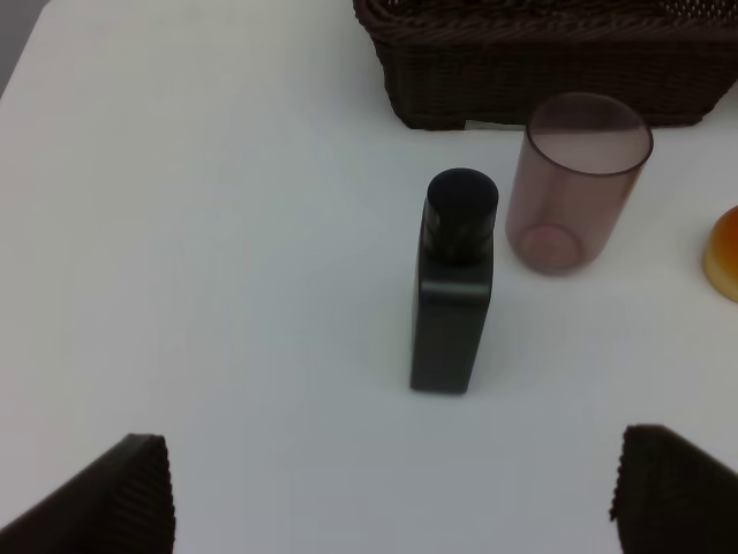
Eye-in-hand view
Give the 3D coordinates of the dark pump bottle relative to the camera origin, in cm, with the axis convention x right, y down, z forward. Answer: [3.5, -1.4, 30.6]
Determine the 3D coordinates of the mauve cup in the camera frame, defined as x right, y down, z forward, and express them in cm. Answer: [12.2, -7.7, 40.0]
